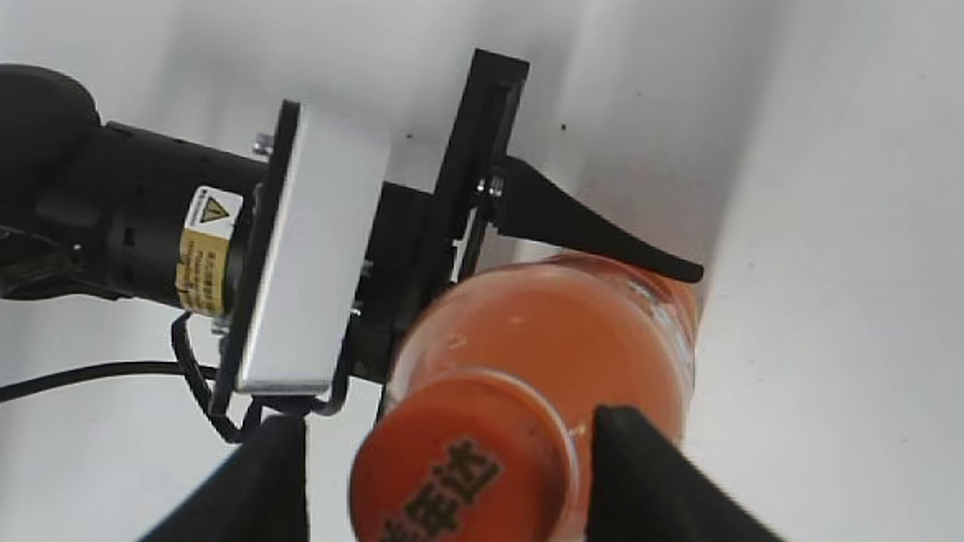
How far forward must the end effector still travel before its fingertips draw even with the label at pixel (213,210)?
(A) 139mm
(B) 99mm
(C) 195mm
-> C
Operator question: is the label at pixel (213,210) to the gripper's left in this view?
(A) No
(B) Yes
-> B
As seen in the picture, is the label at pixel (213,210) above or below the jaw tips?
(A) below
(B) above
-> B
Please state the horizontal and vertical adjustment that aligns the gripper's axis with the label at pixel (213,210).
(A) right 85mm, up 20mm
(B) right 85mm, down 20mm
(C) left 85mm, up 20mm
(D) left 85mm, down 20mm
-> D
